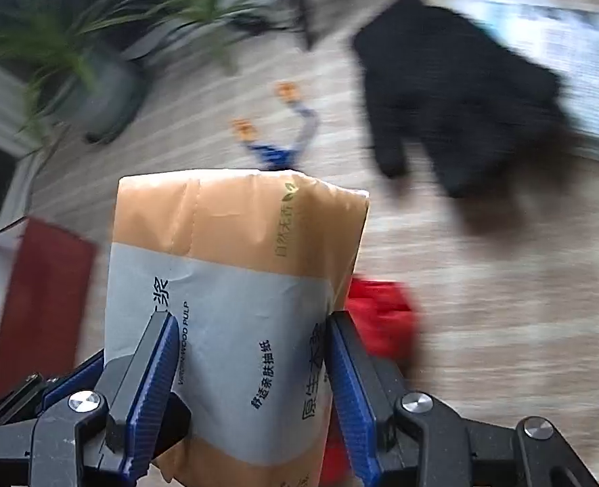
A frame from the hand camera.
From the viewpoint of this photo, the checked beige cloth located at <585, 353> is 7.1 in away.
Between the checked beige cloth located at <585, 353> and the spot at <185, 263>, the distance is 8.1 in.
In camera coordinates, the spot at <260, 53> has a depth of 16.6 in.
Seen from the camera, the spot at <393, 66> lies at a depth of 11.3 in.
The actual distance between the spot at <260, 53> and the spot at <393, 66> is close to 7.5 in.
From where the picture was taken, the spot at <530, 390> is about 7.6 in away.
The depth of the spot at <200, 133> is 17.0 in.
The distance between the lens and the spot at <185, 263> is 4.7 in.
